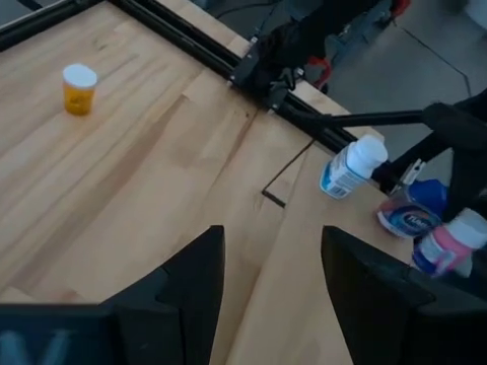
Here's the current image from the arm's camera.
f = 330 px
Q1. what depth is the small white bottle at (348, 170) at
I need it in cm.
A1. 41

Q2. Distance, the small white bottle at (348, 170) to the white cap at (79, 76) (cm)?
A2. 40

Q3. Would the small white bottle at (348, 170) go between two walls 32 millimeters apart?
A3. No

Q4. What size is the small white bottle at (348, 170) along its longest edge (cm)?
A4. 9

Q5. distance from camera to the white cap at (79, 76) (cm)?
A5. 47

